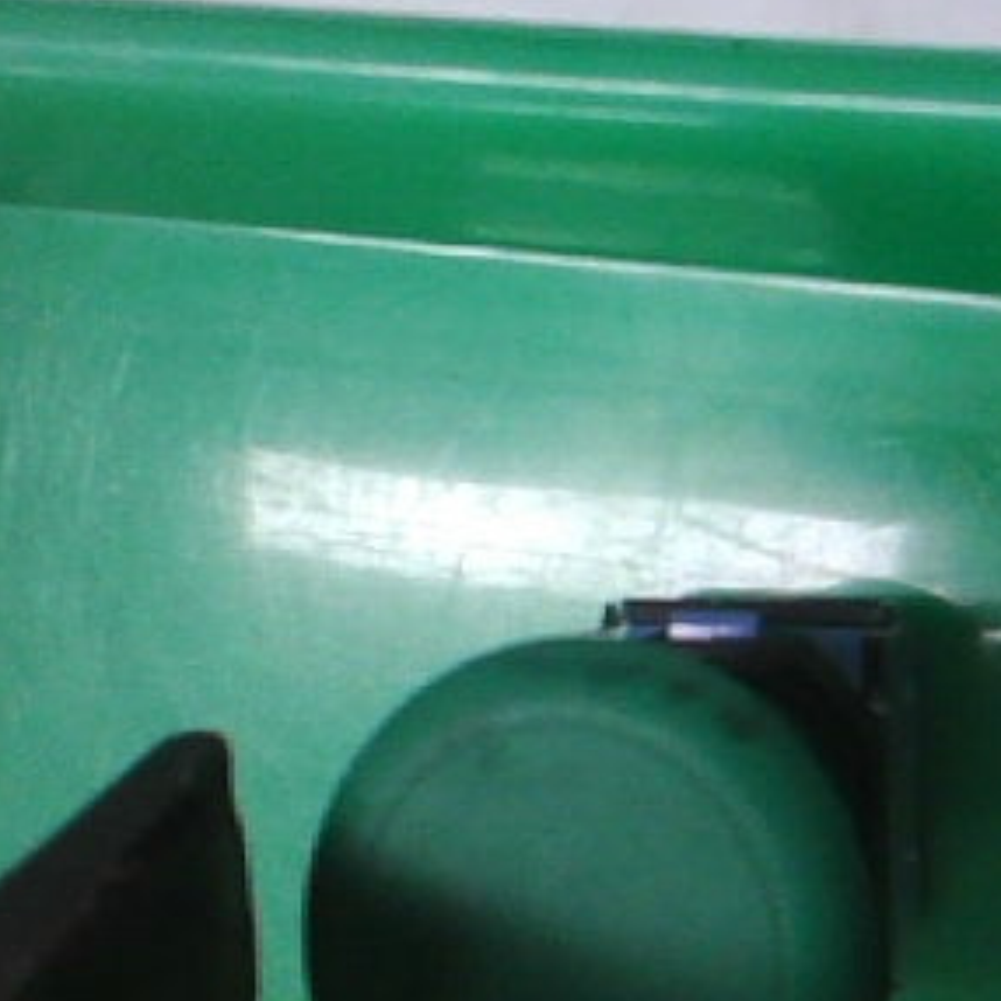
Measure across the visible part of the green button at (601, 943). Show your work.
Physical span ≈ 3.7 cm
Endpoints: (309, 943), (876, 943)
Apparent span = 876 − 309 = 567 px
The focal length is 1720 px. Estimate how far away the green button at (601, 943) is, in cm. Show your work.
Depth = focal length × physical span / apparent span = 1720 × 3.7 / 567 = 11.2 cm
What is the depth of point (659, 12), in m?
0.199
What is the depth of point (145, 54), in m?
0.183
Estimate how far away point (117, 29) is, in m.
0.185
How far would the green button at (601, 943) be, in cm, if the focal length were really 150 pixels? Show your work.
Depth = focal length × physical span / apparent span = 150 × 3.7 / 567 = 1.0 cm
